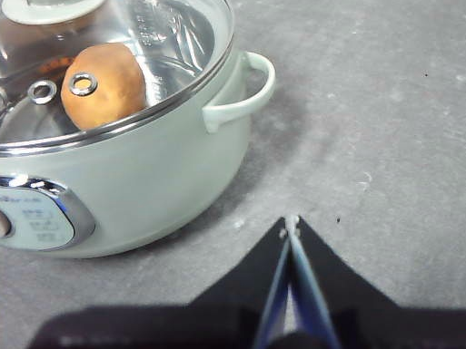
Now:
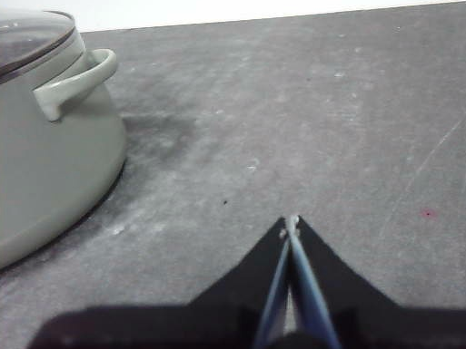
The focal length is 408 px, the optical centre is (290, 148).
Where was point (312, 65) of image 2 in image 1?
[432, 55]
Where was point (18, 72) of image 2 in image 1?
[193, 92]
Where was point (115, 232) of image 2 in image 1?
[237, 225]
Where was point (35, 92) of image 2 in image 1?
[204, 109]
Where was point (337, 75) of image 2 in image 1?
[458, 78]
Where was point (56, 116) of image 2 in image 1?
[216, 131]
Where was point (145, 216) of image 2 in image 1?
[263, 214]
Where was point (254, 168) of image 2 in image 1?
[367, 185]
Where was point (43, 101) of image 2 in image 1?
[208, 118]
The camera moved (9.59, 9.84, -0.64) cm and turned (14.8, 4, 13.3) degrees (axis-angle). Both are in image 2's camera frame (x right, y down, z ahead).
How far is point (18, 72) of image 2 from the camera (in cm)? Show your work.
In image 1: (193, 92)
Lens distortion: small
Corrected for the turn = (193, 92) rotated by (-14.8, -4, -13.3) degrees = (164, 225)
Disparity in y = 225 - 72 = 153 px
Pixels from centre = 225 - 148 = 77 px
Depth = (focal length * move down - pixels from centre * move ahead) / disparity = (408 * 9.84 - 77 * (-0.64)) / 153 = (4014.72 - (-49.28)) / 153 = 4064 / 153 = 26.6 cm
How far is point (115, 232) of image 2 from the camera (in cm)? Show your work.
In image 1: (237, 225)
Lens distortion: small
Corrected for the turn = (237, 225) rotated by (-14.8, -4, -13.3) degrees = (236, 358)
Disparity in y = 358 - 232 = 126 px
Pixels from centre = 358 - 148 = 210 px
Depth = (focal length * move down - pixels from centre * move ahead) / disparity = (408 * 9.84 - 210 * (-0.64)) / 126 = (4014.72 - (-134.4)) / 126 = 4149.12 / 126 = 32.9 cm
